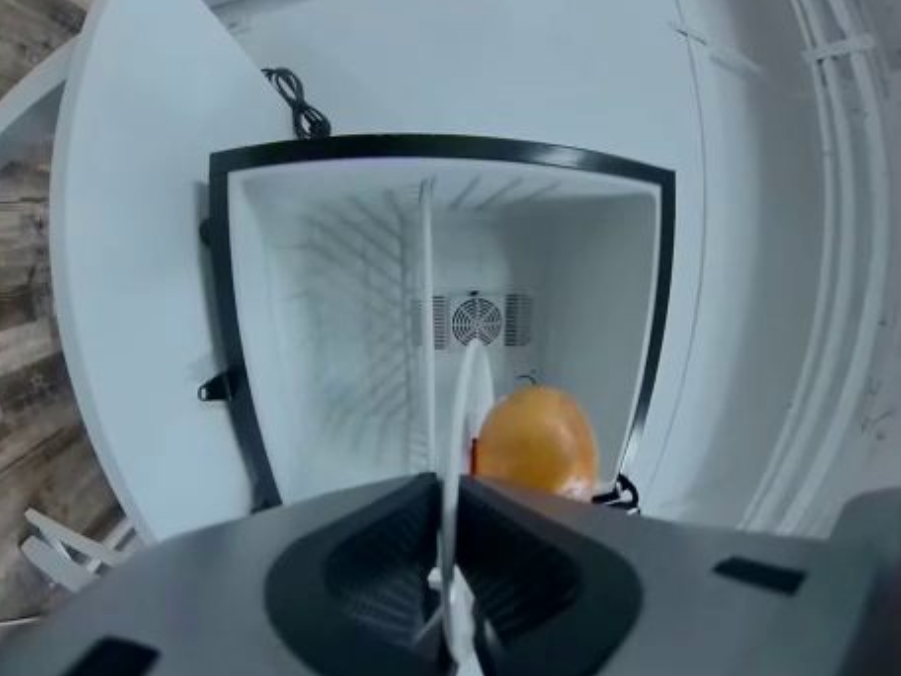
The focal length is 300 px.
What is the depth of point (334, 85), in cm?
44.2
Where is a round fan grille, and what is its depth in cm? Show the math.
Position in the image: (479, 321)
Edges: (451, 321), (502, 321)
Size in the image = 502 - 451 = 51 px
True size: about 8.5 cm
Depth = focal length * true size / size in the image = 300 * 8.5 / 51 = 50.0 cm
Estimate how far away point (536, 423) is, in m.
0.130
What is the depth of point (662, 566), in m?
0.045
